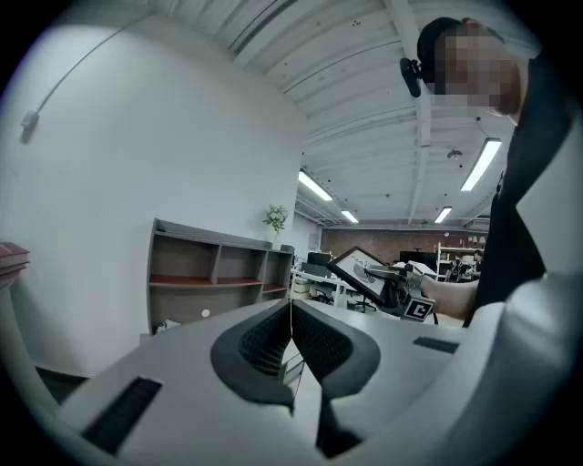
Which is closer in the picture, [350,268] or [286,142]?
[350,268]

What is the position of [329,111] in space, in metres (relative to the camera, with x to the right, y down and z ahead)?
(0.426, -1.369, 1.217)

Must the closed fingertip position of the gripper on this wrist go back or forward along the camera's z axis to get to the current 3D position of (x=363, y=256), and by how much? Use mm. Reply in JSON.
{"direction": "forward", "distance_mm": 291}

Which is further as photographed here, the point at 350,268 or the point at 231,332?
the point at 350,268

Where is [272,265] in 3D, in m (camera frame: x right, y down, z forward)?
(-0.144, 0.252, 1.051)

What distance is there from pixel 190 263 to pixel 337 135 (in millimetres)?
2074

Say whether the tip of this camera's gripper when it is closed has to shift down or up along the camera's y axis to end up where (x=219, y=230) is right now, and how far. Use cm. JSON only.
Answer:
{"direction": "up", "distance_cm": 6.7}

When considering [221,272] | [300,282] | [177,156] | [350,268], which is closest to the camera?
[350,268]

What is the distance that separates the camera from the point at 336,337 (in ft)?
0.207

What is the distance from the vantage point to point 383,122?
1.149 meters

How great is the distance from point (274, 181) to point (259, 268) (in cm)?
66.4

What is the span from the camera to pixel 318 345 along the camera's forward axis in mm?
75

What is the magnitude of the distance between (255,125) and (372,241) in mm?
5051

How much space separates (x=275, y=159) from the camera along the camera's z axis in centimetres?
102.6

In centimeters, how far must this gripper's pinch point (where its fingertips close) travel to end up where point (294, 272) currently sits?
332.2

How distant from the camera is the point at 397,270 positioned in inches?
11.62

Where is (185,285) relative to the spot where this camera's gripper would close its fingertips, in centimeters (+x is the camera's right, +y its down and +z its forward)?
(-47.2, 17.6, 38.5)

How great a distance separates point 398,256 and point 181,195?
219.86 inches

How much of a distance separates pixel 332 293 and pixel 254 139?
328.3 cm

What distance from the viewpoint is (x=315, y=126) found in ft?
4.807

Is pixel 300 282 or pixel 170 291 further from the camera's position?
pixel 300 282

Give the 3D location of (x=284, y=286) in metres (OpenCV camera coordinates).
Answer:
(-0.051, 0.409, 1.014)

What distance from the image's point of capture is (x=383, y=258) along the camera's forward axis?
4.310 meters

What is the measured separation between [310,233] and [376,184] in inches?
106.97

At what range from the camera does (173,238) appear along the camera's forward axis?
551mm

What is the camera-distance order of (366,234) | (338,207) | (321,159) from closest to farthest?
(321,159), (338,207), (366,234)

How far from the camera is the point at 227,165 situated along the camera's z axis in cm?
73.6
